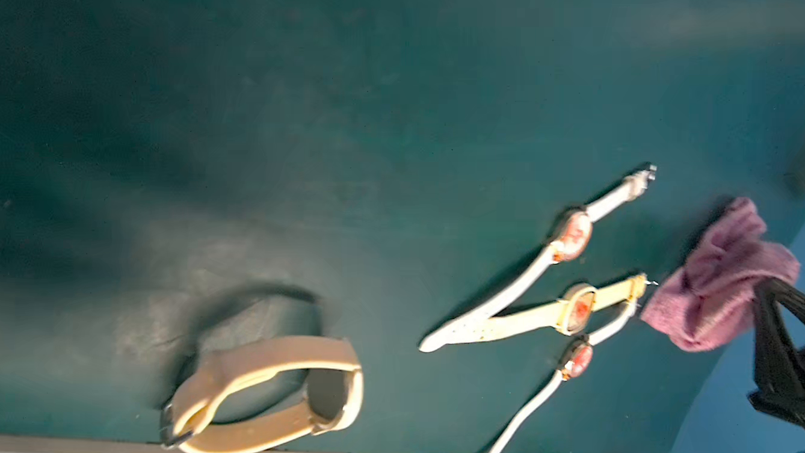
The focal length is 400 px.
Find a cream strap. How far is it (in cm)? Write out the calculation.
Pixel: (235, 369)
Edges: (171, 416), (361, 372)
Span in pixels = sqrt((361 - 171)**2 + (416 - 372)**2) = 195 px
Real span ~ 6.7 cm
Depth = focal length * real span / span in pixels = 400 * 6.7 / 195 = 13.7 cm
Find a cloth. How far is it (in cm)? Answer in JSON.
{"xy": [700, 307], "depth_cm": 33.5}
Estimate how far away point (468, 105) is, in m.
0.175
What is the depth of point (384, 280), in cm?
18.8
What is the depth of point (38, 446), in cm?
13.5
